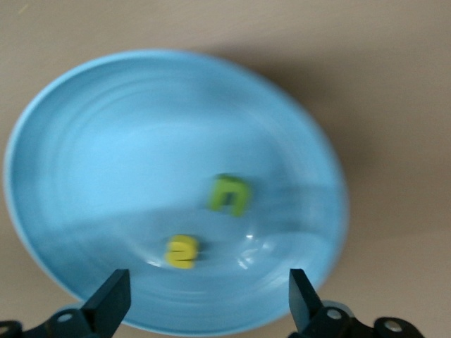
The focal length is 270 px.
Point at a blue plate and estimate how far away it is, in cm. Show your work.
Location: (141, 141)
Edges: (23, 112), (328, 272)
Span in pixels = sqrt((328 - 23)**2 + (272 - 112)**2) = 344 px
True span ~ 19.0 cm
Depth = focal length * true span / span in pixels = 270 * 19.0 / 344 = 14.9 cm
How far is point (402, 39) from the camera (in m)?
0.135
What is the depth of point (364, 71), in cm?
14.3
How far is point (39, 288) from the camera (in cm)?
22.6
